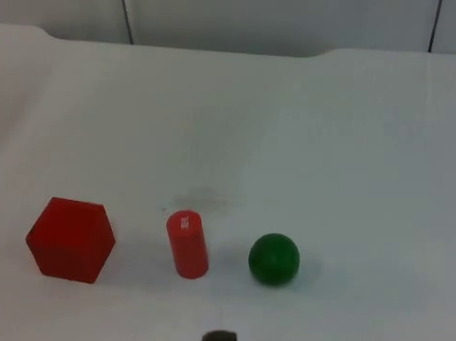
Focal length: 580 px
Query: Suppose I rotate this shot 90° clockwise to make it portrait. Will the cube near (70, 239) sit higher or lower in the frame than the green ball?
Result: Higher
Query: Which way, right or left in the camera's view, would the cylinder near (187, 244) move if kicked on the side turned away from the green ball?
Result: Right
Query: Suppose someone mistakenly exchanged the positions of the cylinder near (187, 244) and the cube near (70, 239). Would the cylinder near (187, 244) end up on the right or left of the cube near (70, 239) from this camera's view?
Result: Left
